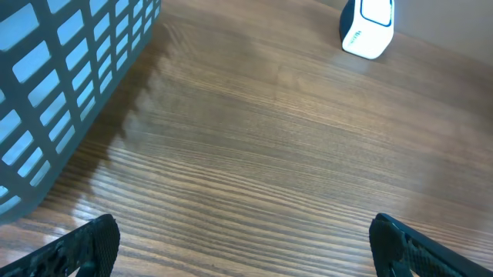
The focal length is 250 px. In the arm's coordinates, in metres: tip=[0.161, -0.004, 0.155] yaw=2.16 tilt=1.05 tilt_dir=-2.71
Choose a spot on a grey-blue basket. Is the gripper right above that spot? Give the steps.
Grey-blue basket: pixel (74, 41)
Where the gripper would land: (195, 269)
Offset right in the picture ≈ -0.114 m
Offset up in the picture ≈ 0.125 m
Picture right, in the arm's axes = (cos(yaw), sin(yaw)) = (cos(2.16), sin(2.16)) = (-0.556, 0.831)
Picture up, in the arm's axes = (-sin(yaw), cos(yaw)) = (-0.831, -0.556)
Move = offset right · picture right + offset up · picture up = -0.114 · (-0.556, 0.831) + 0.125 · (-0.831, -0.556) = (-0.040, -0.164) m
New position = tip + move = (0.161, -0.004) + (-0.040, -0.164) = (0.121, -0.168) m
Distance to move = √((-0.040)² + (-0.164)²) = 0.169 m
Lined up (within 0.02 m)? 0.169 ≥ 0.02, so no
